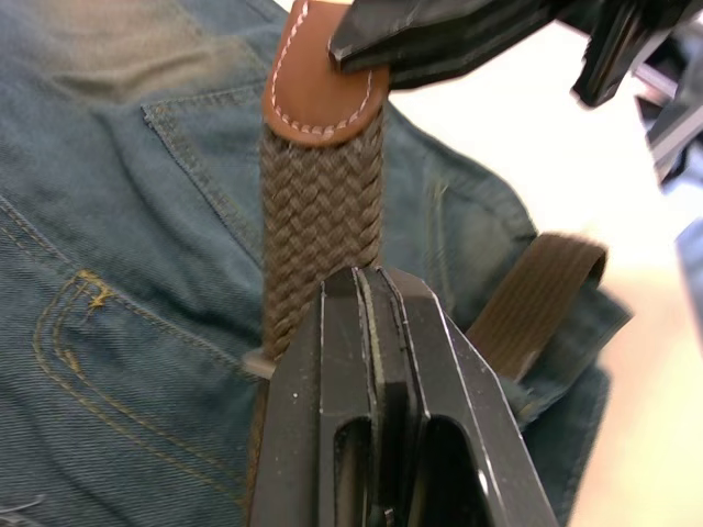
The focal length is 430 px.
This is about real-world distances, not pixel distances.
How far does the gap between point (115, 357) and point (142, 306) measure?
2.3 centimetres

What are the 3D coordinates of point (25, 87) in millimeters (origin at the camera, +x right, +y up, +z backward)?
(-174, 95, -229)

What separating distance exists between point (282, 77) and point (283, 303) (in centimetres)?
6.0

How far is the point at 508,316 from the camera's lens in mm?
196

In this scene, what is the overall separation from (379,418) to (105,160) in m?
0.21

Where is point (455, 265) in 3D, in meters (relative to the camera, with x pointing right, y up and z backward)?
(0.058, -0.002, -0.232)

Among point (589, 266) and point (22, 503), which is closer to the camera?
point (22, 503)

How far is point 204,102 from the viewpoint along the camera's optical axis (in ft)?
0.86

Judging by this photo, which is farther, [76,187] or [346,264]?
[76,187]

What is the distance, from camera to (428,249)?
238 mm

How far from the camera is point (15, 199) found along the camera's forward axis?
187mm

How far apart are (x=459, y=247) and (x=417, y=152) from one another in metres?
0.09

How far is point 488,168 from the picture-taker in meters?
0.29

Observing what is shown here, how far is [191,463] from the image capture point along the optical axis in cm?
15.0

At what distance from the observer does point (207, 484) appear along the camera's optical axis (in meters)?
0.15

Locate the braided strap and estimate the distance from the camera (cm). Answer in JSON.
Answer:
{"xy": [322, 209], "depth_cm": 11.1}

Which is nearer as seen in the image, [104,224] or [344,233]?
[344,233]

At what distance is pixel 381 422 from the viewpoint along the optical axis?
0.197 feet
